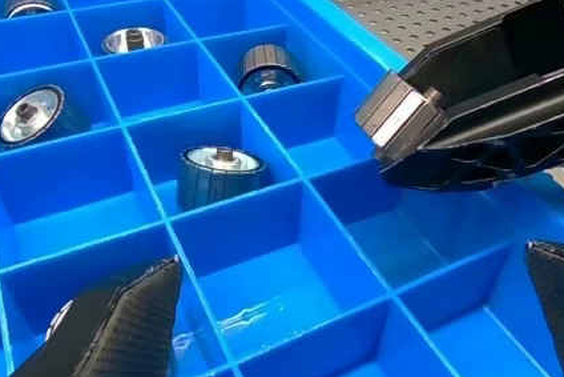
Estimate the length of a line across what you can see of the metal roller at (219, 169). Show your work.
Real size ~ 3.4 cm
Edge pixels: (179, 182), (259, 158)
Size in pixels = sqrt((259 - 179)**2 + (182 - 158)**2) = 84 px
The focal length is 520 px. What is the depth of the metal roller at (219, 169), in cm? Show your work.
Depth = focal length * real size / size in pixels = 520 * 3.4 / 84 = 21.0 cm
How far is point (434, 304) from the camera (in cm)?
17.4
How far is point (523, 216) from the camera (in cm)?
16.8
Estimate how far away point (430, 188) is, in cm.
15.7
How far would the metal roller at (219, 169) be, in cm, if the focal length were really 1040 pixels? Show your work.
Depth = focal length * real size / size in pixels = 1040 * 3.4 / 84 = 42.1 cm
